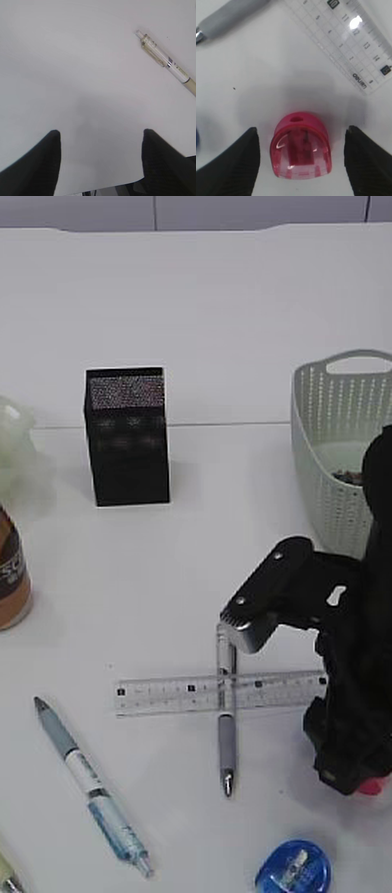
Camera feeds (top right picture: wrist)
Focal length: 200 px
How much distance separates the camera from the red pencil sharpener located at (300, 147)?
It's about 12 cm away.
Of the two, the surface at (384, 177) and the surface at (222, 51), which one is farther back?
My answer is the surface at (222, 51).
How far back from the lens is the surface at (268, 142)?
14 cm from the camera.
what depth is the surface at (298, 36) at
Somewhere near 11 cm.
